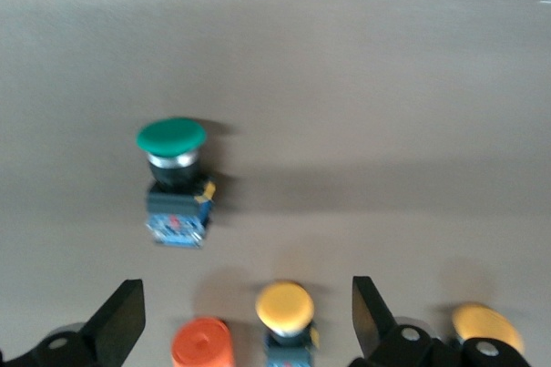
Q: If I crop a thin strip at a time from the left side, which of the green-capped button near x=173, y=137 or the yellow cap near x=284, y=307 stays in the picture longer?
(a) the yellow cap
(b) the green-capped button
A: (a) the yellow cap
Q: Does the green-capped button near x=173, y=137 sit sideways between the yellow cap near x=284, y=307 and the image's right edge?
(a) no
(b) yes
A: (a) no
